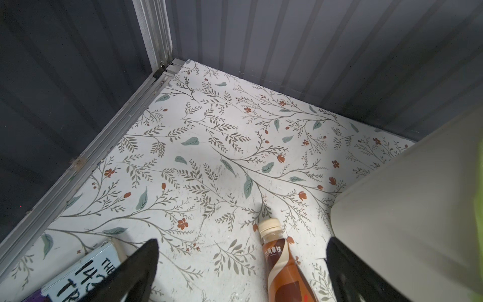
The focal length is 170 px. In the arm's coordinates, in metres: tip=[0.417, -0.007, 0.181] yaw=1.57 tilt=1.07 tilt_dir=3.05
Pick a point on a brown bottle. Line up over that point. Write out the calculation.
Brown bottle: at (289, 287)
Going straight down, the gripper lands at: (220, 264)
Gap right in the image ≈ 0.078 m
Gap up in the image ≈ -0.023 m
Image right, in the arm's axes = (cos(yaw), sin(yaw)) = (cos(1.57), sin(1.57)) = (0.001, 1.000)
Image up, in the arm's axes = (-sin(yaw), cos(yaw)) = (-1.000, 0.001)
Move = gap right * image right + gap up * image up = 0.078 * (0.001, 1.000) + (-0.023) * (-1.000, 0.001) = (0.023, 0.078) m
New position = tip + move = (0.417, -0.007) + (0.023, 0.078) = (0.440, 0.071) m
Length of the move = sqrt(0.023^2 + 0.078^2) = 0.081 m
Lined up before moving (within 0.02 m)? 0.081 >= 0.02, so no
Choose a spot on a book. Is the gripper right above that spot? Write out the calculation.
Book: at (68, 287)
Going straight down, the gripper lands at: (220, 264)
Gap right in the image ≈ -0.159 m
Gap up in the image ≈ -0.019 m
Image right, in the arm's axes = (cos(yaw), sin(yaw)) = (cos(1.57), sin(1.57)) = (0.001, 1.000)
Image up, in the arm's axes = (-sin(yaw), cos(yaw)) = (-1.000, 0.001)
Move = gap right * image right + gap up * image up = -0.159 * (0.001, 1.000) + (-0.019) * (-1.000, 0.001) = (0.019, -0.159) m
New position = tip + move = (0.417, -0.007) + (0.019, -0.159) = (0.436, -0.166) m
Length of the move = sqrt(0.019^2 + (-0.159)^2) = 0.160 m
Lined up (within 0.02 m)? 0.160 >= 0.02, so no
